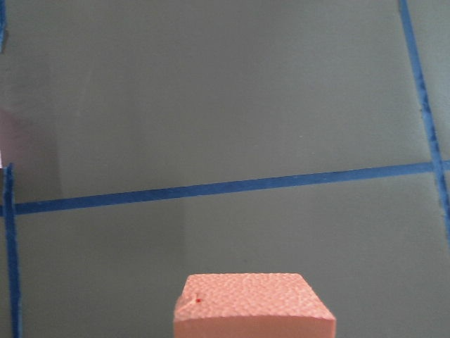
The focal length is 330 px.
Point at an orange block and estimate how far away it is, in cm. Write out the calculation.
Position in the image: (219, 305)
Edges: (176, 305), (324, 305)
Apparent size = 324 - 176 = 148 px
Physical size: about 4.4 cm
Depth = focal length * physical size / apparent size = 330 * 4.4 / 148 = 9.8 cm
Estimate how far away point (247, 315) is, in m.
0.090
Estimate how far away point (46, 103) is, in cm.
29.9
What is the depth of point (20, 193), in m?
0.289
